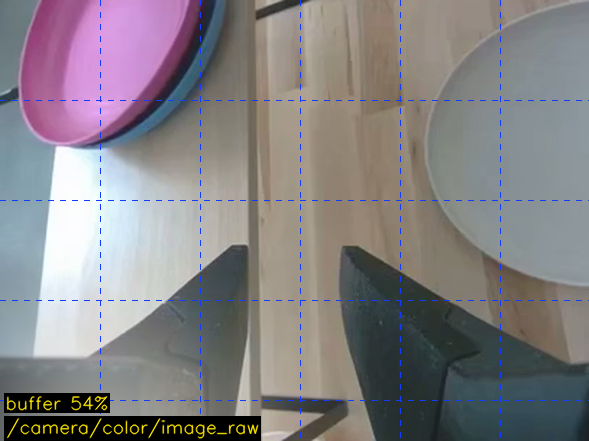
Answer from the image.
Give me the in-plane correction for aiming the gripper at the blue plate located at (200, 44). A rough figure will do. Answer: 5 centimetres left; 4 centimetres up
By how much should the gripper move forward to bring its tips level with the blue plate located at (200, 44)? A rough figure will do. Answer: 22 centimetres
